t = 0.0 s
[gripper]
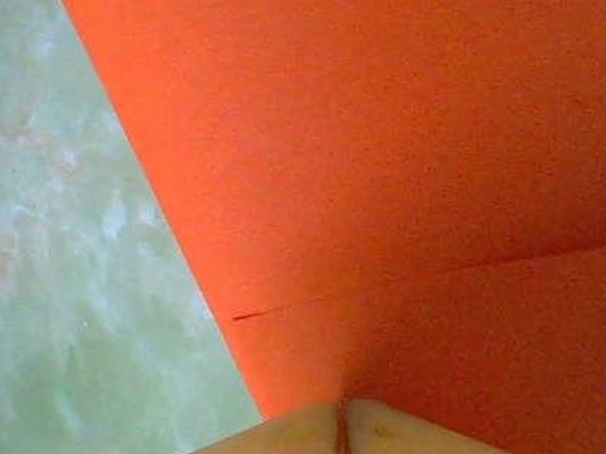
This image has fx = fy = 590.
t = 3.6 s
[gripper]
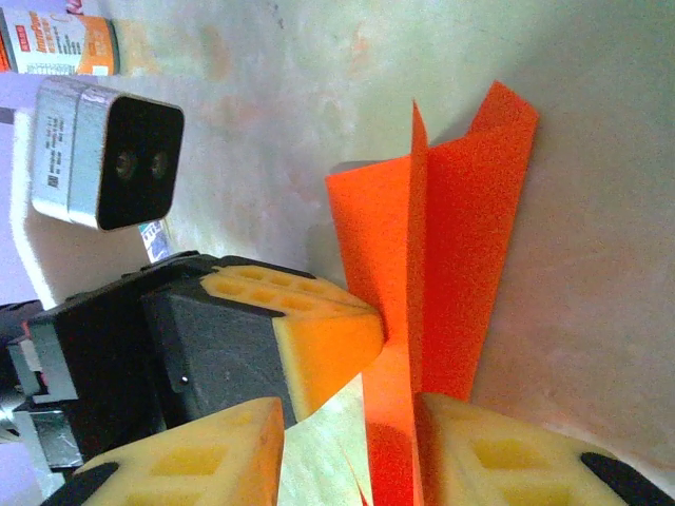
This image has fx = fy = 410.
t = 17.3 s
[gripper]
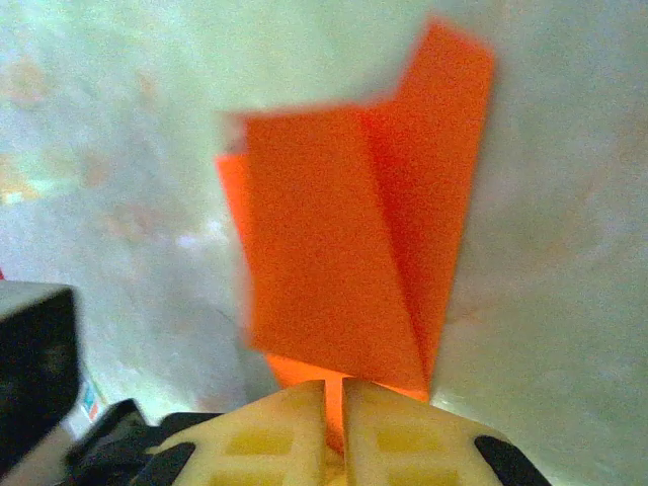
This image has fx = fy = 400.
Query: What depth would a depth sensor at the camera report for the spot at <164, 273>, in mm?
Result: 177 mm
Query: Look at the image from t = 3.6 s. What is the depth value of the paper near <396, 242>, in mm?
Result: 127 mm
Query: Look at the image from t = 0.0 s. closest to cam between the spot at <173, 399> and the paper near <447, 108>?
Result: the paper near <447, 108>
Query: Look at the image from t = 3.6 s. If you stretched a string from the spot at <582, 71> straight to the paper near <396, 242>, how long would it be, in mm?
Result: 65 mm
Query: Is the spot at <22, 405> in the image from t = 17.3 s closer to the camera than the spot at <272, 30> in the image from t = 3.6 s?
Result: yes
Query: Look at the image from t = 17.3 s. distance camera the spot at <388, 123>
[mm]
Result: 78 mm
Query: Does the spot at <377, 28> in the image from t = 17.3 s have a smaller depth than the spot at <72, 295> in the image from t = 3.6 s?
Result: yes
